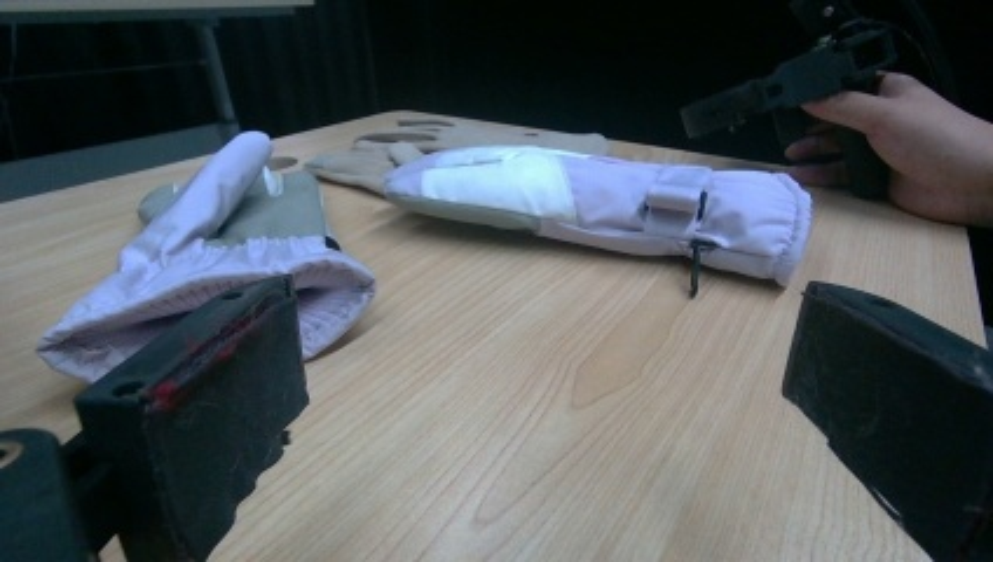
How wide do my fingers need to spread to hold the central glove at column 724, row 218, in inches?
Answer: ~2.1 inches
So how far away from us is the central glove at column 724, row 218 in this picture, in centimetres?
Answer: ~26.4 centimetres
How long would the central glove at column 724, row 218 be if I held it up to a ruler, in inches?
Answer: ~8.8 inches
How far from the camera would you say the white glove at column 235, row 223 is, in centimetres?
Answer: ~29.2 centimetres
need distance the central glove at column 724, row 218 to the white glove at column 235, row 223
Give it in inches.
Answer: ~10.7 inches
